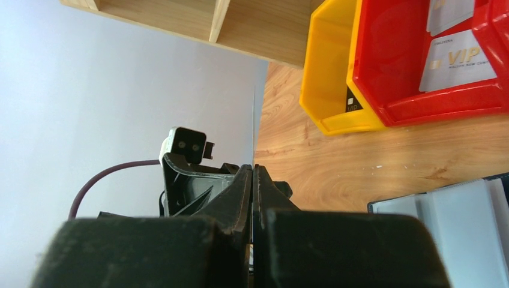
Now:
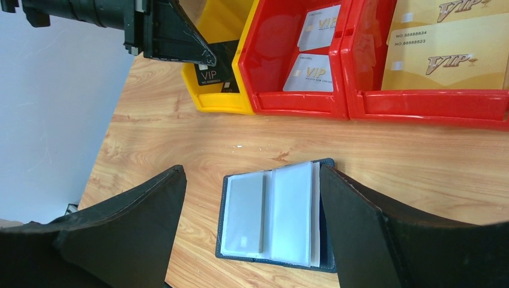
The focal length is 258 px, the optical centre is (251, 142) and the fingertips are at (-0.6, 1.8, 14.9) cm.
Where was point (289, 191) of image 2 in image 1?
[460, 219]
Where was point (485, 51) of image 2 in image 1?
out of view
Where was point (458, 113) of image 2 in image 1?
out of view
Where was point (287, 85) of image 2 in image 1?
[424, 83]
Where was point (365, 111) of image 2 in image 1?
out of view
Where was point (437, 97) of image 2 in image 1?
out of view
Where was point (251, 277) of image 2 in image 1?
out of view
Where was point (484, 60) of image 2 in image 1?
out of view
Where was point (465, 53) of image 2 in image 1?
out of view
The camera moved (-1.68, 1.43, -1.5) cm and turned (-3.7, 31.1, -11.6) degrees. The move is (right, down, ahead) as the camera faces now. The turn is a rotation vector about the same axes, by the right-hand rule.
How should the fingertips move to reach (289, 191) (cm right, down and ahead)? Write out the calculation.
Match in image 1: (460, 219)
Lens distortion: small, but the point shifts too little to triangulate reliably
Depth ≈ 26.6 cm
Right of the camera = (x - centre x) · depth / focal length = (289 - 251) · 26.6 / 258 = 3.9 cm
Down from the camera = (y - centre y) · depth / focal length = (191 - 142) · 26.6 / 258 = 5.1 cm
From the fingertips = (right, down, depth) - fingertips = (3.9, 5.1, 26.6) - (-0.6, 1.8, 14.9) = (4.5, 3.3, 11.7) cm
If I closed now, would that point be between the fingertips? no
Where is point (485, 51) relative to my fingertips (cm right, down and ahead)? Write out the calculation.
Match in image 1: out of view, so can't triangulate
Depth ≈ 19.9 cm
Right of the camera ≈ 18.2 cm
Down from the camera ≈ -7.1 cm
From the fingertips = (right, down, depth) - fingertips = (18.2, -7.1, 19.9) - (-0.6, 1.8, 14.9) = (18.8, -8.9, 5.0) cm
If I closed now, would that point be between the fingertips? no
